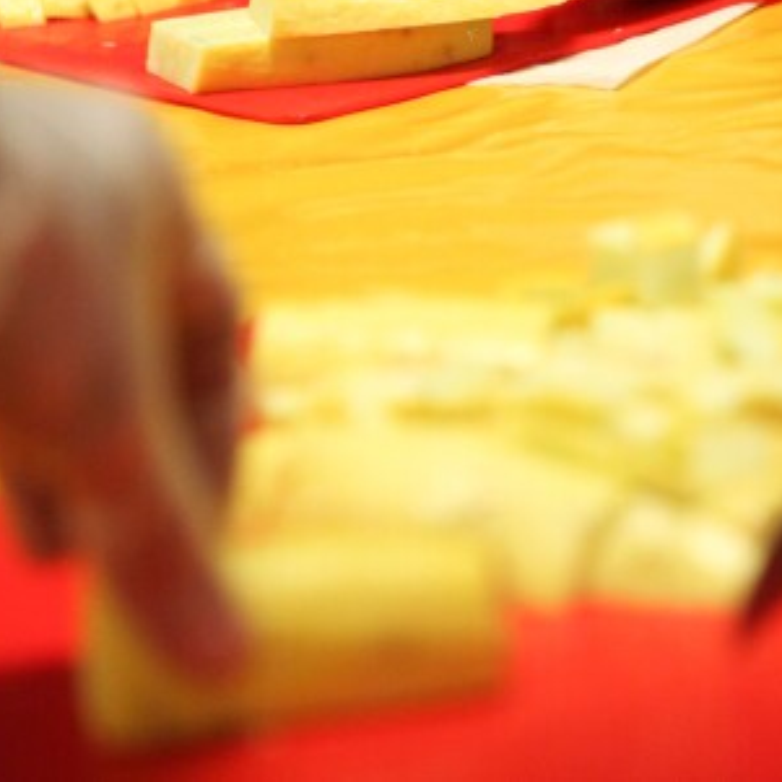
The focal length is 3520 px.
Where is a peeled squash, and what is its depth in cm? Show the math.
Position in the image: (313, 640)
Edges: (79, 697), (494, 593)
Size in the image = √((494 - 79)² + (697 - 593)²) = 428 px
Real size ≈ 9.0 cm
Depth = focal length · real size / size in the image = 3520 · 9.0 / 428 = 74.0 cm
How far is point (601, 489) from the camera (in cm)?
79.0
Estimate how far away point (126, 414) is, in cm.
67.5
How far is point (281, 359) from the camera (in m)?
0.879
